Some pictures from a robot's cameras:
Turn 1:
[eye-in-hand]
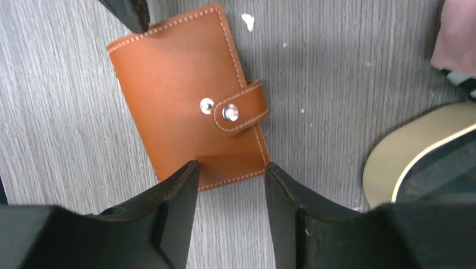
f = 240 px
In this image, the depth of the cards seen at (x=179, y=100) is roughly 14 cm.
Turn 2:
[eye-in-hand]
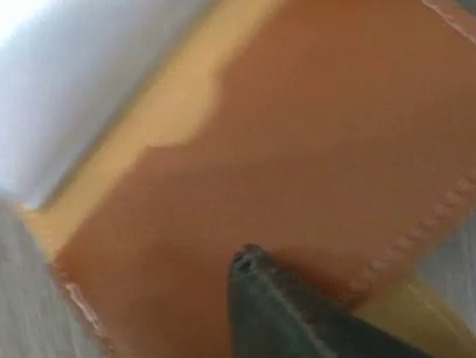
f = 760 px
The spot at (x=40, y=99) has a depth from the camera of 17 cm.
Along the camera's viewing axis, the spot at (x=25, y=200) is 18 cm out.
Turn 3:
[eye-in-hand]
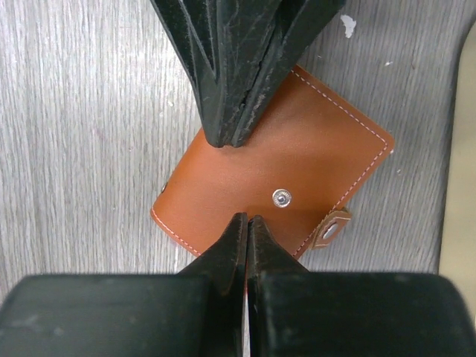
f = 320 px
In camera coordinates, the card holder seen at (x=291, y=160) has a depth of 15 cm.
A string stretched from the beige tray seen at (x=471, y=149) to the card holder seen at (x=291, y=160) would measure 8 cm.
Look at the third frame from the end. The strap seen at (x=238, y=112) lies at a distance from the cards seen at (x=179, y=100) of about 4 cm.
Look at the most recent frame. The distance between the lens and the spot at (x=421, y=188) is 17 cm.
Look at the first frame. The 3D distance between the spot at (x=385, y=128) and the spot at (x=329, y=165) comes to 4 cm.
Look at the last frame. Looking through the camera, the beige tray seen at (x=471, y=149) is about 14 cm away.
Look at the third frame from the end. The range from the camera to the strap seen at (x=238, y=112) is 14 cm.
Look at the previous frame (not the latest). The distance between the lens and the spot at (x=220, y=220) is 16 cm.
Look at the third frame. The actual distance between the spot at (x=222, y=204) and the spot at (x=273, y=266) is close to 7 cm.
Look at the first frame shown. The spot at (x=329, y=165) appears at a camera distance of 17 cm.
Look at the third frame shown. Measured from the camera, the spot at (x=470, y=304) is 15 cm away.
